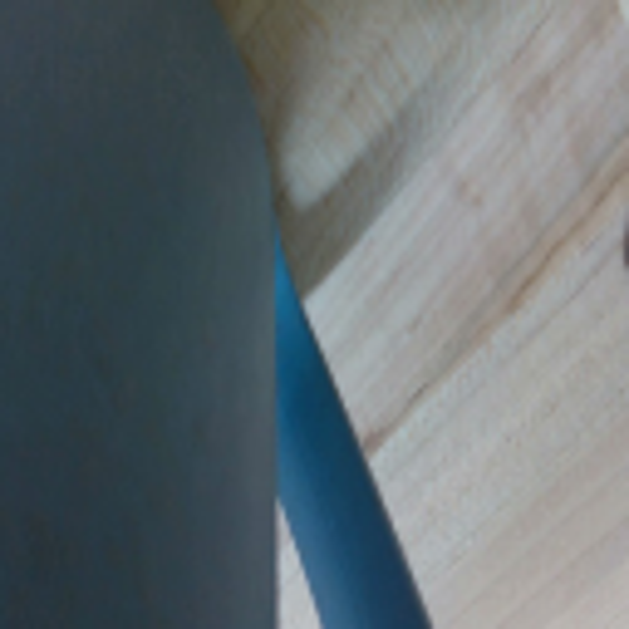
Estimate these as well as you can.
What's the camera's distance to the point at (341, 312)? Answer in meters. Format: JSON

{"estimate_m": 0.118}

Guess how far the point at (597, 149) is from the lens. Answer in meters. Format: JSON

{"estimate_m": 0.109}

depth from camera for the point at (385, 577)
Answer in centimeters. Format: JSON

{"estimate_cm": 7.3}

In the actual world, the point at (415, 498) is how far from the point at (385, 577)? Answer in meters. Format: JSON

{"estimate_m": 0.068}

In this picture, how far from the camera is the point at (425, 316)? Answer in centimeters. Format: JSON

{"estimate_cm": 12.0}

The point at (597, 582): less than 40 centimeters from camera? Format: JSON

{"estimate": true}

